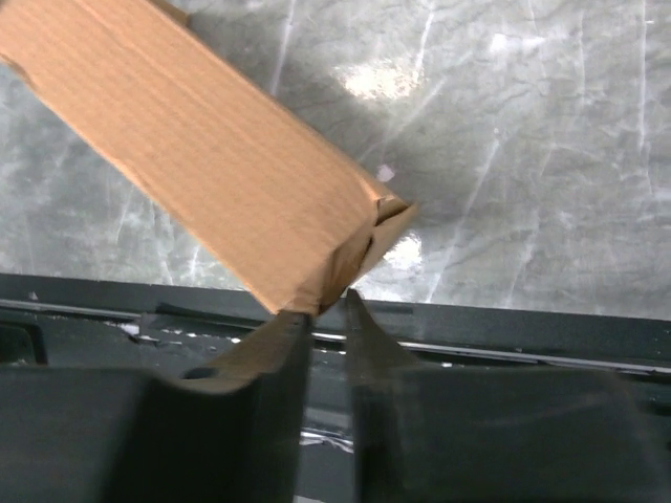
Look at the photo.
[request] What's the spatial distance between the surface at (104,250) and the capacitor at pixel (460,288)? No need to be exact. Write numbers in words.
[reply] Can't see any capacitor.
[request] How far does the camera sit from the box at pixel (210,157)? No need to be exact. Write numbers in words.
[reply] One hundred fifty-seven millimetres.
